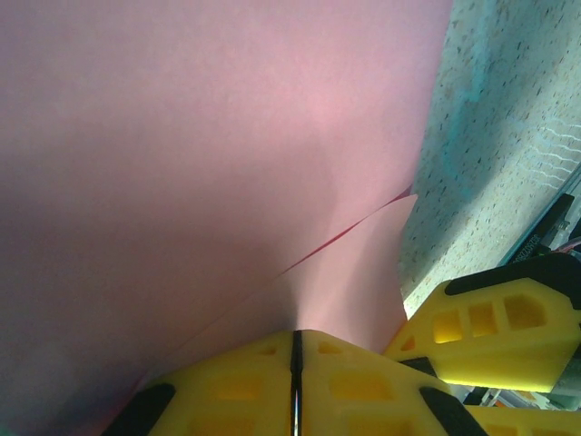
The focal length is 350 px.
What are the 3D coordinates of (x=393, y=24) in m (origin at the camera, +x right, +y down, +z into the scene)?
(0.019, -0.036, 0.065)

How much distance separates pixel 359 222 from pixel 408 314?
0.093 meters

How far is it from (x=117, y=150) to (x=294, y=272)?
49 millimetres

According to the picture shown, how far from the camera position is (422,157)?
0.330ft

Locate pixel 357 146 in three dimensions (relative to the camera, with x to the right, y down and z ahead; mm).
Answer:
(14, -15, 75)

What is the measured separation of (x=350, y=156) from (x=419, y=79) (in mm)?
25

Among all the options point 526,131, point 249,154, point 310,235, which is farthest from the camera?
point 526,131

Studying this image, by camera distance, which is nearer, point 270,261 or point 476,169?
point 270,261

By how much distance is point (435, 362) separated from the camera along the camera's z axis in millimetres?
116

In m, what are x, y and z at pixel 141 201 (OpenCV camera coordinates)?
(-0.020, -0.002, 0.048)

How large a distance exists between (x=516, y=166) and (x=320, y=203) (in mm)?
151

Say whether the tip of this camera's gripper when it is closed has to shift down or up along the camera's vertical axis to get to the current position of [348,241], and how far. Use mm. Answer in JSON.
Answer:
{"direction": "up", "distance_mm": 28}

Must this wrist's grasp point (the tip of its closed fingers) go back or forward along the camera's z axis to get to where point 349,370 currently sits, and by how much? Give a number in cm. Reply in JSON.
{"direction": "back", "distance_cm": 2.4}

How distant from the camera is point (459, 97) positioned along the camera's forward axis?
3.93 inches

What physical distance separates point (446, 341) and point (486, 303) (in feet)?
0.067

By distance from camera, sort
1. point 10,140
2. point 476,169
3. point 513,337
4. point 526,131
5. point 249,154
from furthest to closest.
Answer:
point 526,131
point 476,169
point 513,337
point 249,154
point 10,140

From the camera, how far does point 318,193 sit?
73mm

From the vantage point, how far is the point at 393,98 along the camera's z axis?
76mm

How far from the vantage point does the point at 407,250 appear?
0.125m

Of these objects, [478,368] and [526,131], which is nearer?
[478,368]

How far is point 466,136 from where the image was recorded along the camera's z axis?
0.116 metres

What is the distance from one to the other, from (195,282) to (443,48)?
76 millimetres

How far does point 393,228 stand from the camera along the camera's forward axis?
10.5 cm

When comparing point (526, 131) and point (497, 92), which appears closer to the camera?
point (497, 92)

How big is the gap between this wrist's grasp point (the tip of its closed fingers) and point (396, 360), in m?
0.050

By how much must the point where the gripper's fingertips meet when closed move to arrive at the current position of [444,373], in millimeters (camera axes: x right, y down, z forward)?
(52, 19, 27)

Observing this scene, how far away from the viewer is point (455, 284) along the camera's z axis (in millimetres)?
123
